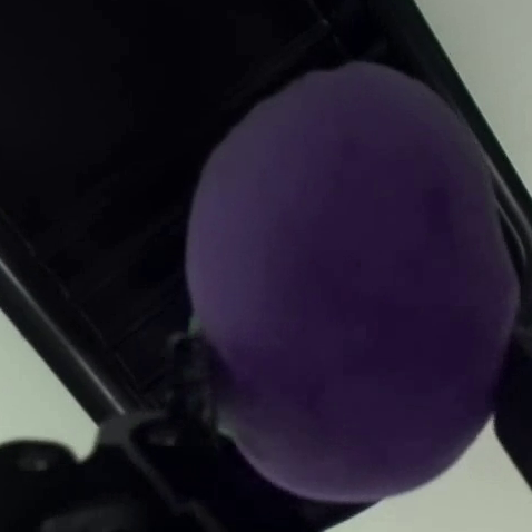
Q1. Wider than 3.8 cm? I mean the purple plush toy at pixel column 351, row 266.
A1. Yes

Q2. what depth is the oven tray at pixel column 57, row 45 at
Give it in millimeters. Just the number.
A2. 242

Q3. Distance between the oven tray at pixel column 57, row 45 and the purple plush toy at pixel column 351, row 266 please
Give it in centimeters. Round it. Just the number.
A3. 13

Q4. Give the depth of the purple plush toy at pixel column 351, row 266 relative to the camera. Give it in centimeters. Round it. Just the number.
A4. 15

